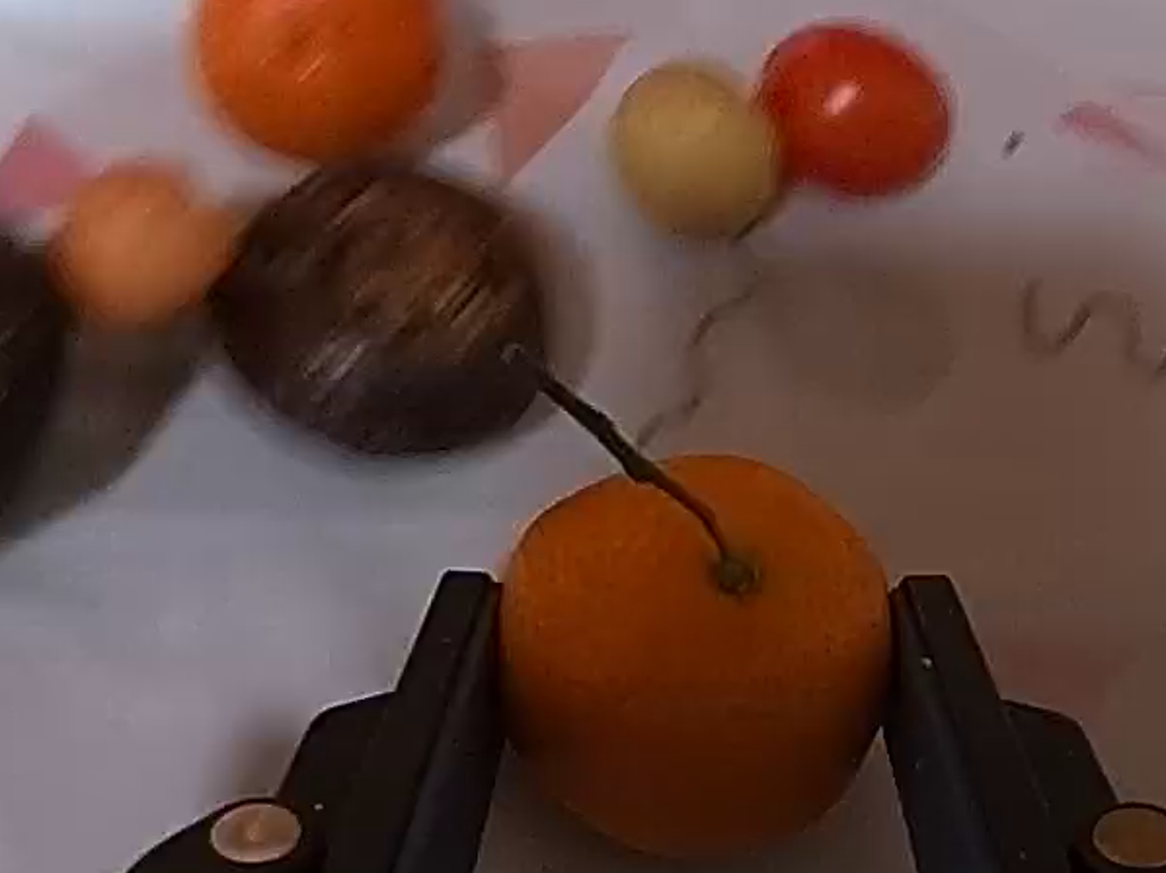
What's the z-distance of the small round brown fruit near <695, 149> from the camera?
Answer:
167 millimeters.
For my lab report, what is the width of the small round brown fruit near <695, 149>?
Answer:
22 millimeters.
